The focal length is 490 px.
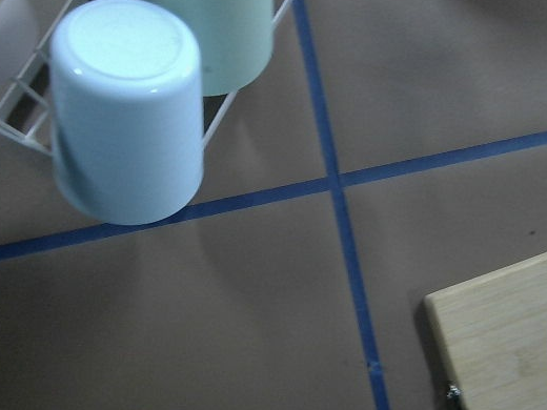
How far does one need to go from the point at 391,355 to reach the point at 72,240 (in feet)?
0.780

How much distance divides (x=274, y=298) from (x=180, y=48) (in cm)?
19.4

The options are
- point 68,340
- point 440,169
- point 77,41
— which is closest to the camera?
point 77,41

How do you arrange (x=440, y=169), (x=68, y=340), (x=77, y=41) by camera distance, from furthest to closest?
(x=440, y=169)
(x=68, y=340)
(x=77, y=41)

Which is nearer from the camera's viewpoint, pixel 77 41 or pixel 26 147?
pixel 77 41

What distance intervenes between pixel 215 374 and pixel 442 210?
20.0 centimetres

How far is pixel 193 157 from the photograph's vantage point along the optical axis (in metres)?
0.237

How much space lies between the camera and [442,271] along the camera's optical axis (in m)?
0.350

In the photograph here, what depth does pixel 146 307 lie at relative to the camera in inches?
13.25

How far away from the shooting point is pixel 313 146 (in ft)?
1.170

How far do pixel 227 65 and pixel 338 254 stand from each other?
0.160 meters

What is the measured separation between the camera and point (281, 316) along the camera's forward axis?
34.1 centimetres

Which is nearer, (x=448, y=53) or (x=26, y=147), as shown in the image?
(x=26, y=147)

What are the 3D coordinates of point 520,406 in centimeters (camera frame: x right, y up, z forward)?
(17.1, -13.9, 32.8)

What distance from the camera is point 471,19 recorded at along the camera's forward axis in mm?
372

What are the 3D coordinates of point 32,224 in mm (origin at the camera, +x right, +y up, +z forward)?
(-165, -13, 339)

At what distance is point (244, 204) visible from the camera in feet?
1.148

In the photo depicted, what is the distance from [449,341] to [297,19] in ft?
0.840

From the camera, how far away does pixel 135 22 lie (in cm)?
20.4

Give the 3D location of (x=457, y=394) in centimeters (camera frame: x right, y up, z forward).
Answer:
(12.8, -13.2, 33.2)

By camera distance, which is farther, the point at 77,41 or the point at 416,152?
the point at 416,152

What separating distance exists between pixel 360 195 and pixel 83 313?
0.688ft

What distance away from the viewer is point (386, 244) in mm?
351
